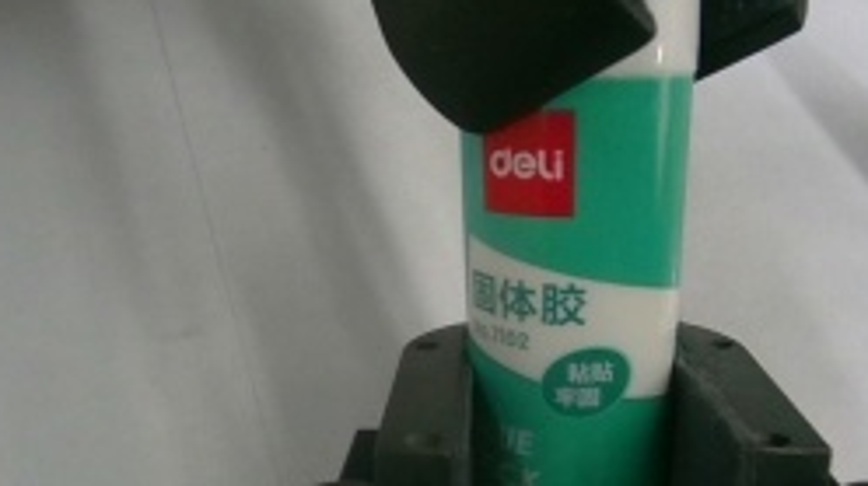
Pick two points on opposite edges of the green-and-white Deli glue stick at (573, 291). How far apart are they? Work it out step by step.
Real size ≈ 2.3 cm
Endpoints: (471, 285), (677, 299)
Size in the image = √((677 - 471)² + (299 - 285)²) = 206 px
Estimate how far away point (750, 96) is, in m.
0.22
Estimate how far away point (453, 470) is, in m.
0.07
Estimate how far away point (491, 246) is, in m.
0.08
